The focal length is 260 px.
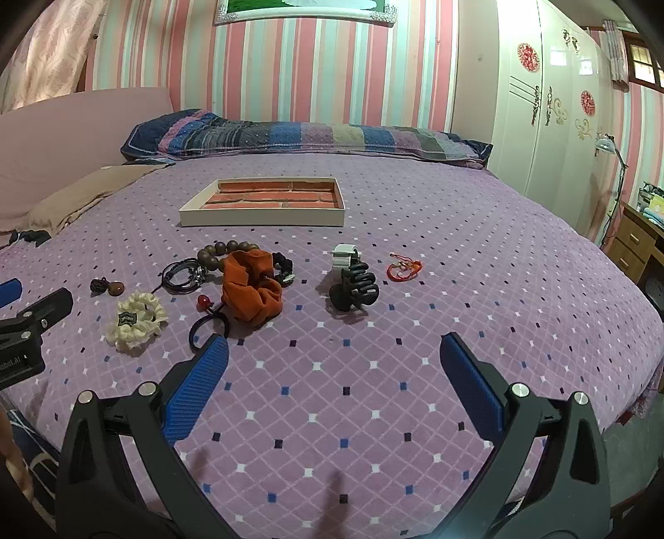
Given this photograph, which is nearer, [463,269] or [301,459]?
[301,459]

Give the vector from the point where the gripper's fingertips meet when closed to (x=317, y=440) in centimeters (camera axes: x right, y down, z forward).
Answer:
(-1.2, 10.7, 4.2)

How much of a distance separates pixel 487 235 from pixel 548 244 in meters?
0.219

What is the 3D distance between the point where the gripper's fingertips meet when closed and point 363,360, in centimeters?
12.1

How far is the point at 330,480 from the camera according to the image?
0.475ft

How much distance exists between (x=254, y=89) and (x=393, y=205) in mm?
1642

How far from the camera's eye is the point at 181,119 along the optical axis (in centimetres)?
127.9

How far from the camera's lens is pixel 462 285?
337mm

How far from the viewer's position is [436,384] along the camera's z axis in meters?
0.212

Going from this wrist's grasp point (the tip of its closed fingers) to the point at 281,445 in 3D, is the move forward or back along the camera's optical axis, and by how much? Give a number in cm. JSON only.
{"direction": "forward", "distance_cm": 3.6}

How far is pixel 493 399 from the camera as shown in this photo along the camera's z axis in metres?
0.062

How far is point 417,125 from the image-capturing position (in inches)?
67.57

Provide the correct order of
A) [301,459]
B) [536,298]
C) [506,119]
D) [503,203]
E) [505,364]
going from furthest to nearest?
[506,119], [503,203], [536,298], [505,364], [301,459]

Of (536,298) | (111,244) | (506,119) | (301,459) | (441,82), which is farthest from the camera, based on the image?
(441,82)

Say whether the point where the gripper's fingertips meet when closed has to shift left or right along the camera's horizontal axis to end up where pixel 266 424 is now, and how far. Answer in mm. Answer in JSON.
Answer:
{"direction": "left", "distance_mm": 55}

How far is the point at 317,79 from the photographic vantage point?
1.516m

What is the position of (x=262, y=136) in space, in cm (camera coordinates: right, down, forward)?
(-35.9, -66.0, 117.9)

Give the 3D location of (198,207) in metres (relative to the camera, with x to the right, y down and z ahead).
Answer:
(-0.307, -0.131, 0.529)

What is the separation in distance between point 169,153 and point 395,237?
53.26 inches

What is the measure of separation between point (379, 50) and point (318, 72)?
50.1 cm

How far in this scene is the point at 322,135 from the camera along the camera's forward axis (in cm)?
120.0

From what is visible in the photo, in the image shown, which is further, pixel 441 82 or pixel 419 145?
pixel 441 82

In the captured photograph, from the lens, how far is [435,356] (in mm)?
236

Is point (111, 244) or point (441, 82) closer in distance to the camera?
point (111, 244)

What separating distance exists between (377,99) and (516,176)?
1143 millimetres

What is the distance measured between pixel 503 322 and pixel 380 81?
190.8 cm

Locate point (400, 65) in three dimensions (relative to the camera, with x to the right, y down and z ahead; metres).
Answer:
(0.516, -1.486, 1.446)
